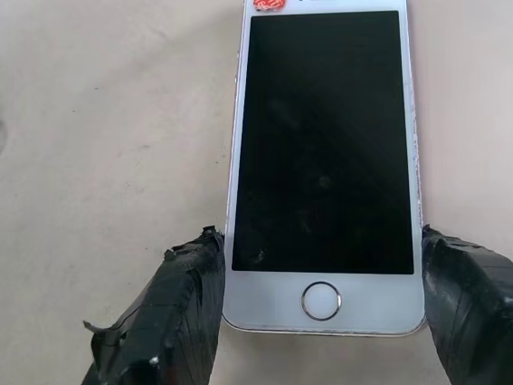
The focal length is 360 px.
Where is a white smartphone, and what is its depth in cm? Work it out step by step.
Location: (324, 231)
Endpoints: (231, 167), (417, 167)
Apparent size = 417 - 231 = 186 px
Actual size ≈ 5.5 cm
Depth = focal length * actual size / apparent size = 360 * 5.5 / 186 = 10.6 cm
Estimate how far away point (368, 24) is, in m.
0.117
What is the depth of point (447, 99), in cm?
12.0
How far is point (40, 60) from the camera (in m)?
0.139
